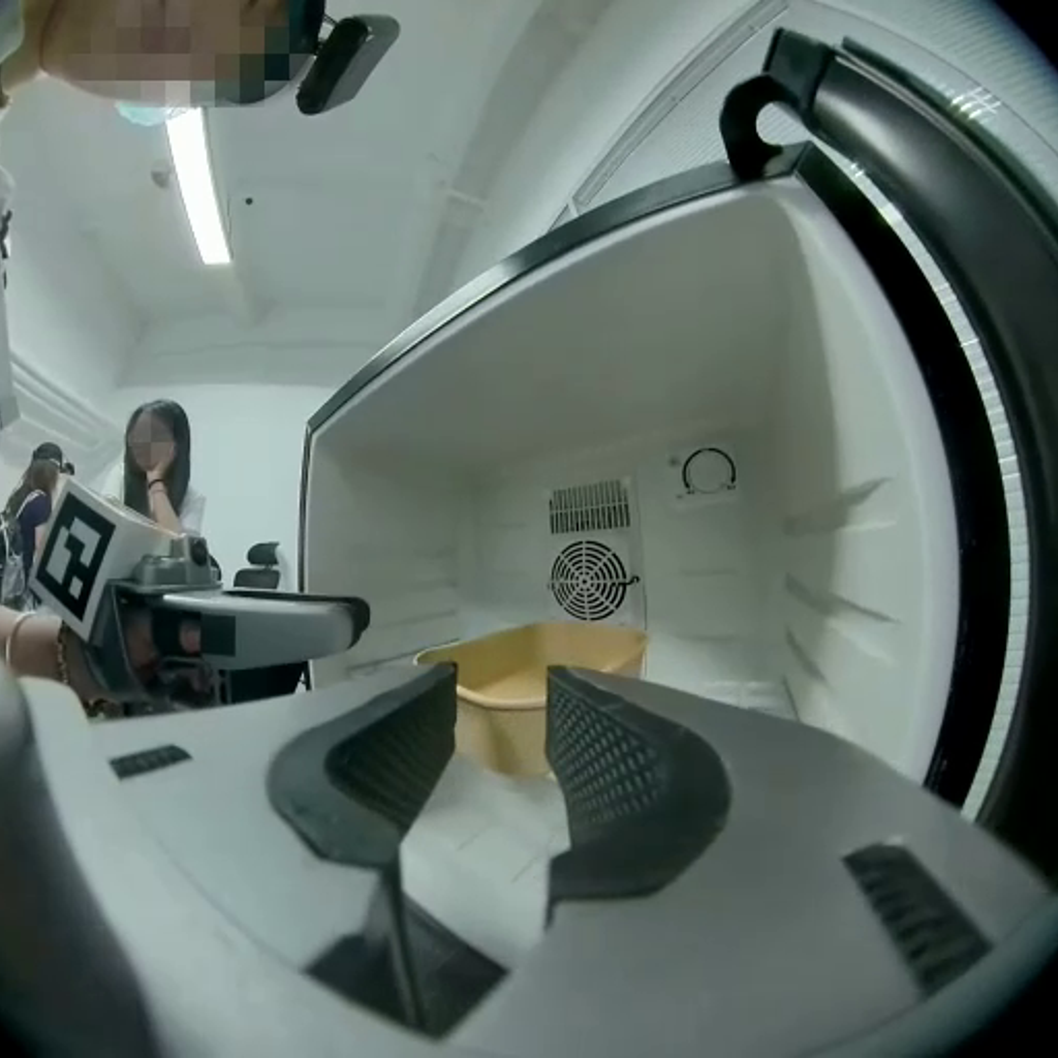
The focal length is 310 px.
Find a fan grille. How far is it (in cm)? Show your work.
Position in the image: (589, 579)
Edge pixels: (561, 552), (616, 608)
Apparent size = √((616 − 561)² + (608 − 552)²) = 78 px
Physical size ≈ 8.0 cm
Distance from the camera = focal length × physical size ÷ apparent size = 310 × 8.0 ÷ 78 = 31.8 cm
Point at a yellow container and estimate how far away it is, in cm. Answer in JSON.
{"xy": [503, 670], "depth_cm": 24.7}
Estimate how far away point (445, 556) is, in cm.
39.0
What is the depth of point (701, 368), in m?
0.159
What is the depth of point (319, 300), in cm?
217.4
